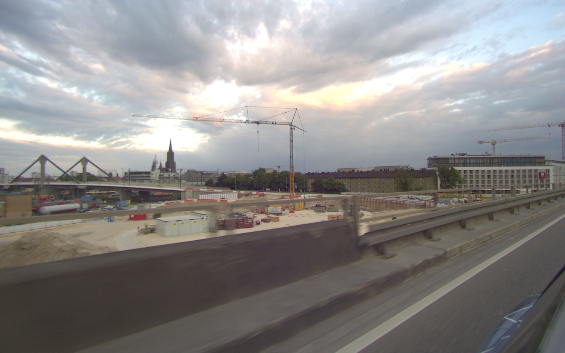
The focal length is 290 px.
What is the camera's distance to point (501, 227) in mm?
7426

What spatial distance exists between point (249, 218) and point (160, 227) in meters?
18.6

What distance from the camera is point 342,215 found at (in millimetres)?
72115

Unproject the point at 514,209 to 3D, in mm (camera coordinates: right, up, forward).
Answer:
(8523, -1274, 10556)

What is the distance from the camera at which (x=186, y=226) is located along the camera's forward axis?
5497cm

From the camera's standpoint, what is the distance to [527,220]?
30.1 ft

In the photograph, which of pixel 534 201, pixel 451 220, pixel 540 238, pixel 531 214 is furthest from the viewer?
pixel 534 201

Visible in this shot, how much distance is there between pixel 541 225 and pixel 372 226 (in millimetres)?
52920

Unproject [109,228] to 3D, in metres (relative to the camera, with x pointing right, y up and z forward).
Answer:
(-41.84, -13.17, 72.22)

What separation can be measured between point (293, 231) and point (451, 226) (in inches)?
1659

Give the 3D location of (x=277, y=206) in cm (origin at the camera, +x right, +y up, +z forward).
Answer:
(-41, -831, 7498)

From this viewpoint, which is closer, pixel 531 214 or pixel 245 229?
pixel 531 214

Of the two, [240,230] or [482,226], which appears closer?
[482,226]

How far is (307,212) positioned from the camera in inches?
3027

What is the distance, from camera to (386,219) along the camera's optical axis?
2928 inches

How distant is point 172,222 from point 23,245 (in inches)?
955

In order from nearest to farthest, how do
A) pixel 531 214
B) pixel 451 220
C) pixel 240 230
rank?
pixel 451 220 < pixel 531 214 < pixel 240 230

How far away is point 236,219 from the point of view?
6744 cm

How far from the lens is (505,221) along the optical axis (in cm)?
835

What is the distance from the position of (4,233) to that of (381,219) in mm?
89623

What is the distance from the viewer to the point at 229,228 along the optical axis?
59.4 metres

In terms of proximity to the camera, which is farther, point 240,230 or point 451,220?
point 240,230

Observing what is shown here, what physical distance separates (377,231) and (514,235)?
47906 millimetres
